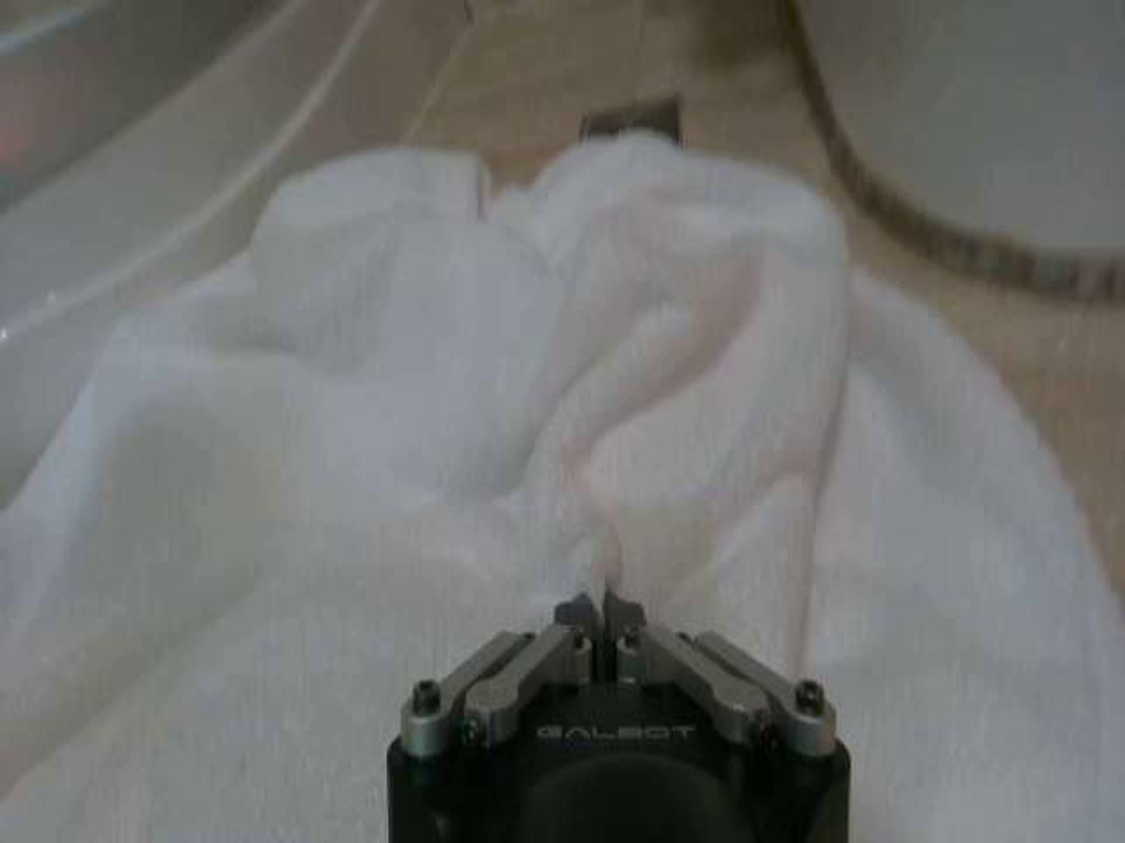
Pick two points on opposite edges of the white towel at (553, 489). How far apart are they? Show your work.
Real size ≈ 59.2 cm
Opposite edges: (23, 489), (1066, 489)
Apparent size = 1066 - 23 = 1043 px
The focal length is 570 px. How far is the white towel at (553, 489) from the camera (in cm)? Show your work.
Distance = focal length × real size / apparent size = 570 × 59.2 / 1043 = 32.4 cm
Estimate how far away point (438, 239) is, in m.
0.338
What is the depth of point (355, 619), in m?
0.270
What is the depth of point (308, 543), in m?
0.303
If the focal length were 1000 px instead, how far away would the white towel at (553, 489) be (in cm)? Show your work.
Distance = focal length × real size / apparent size = 1000 × 59.2 / 1043 = 56.8 cm
